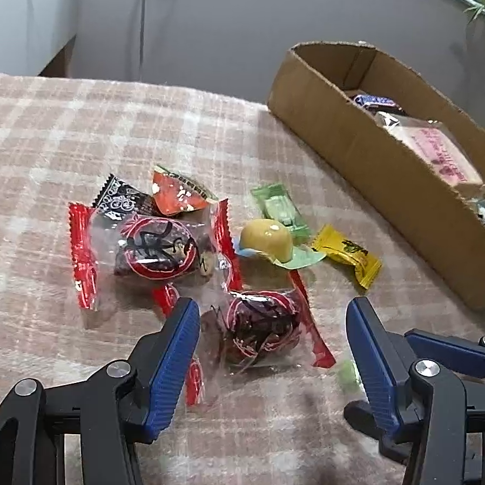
Find the depth of the green packet at (274, 202).
Answer: 213 millimeters
Which object lies further away from the lens, the yellow candy at (265, 236) or the yellow packet at (331, 241)?
Answer: The yellow packet
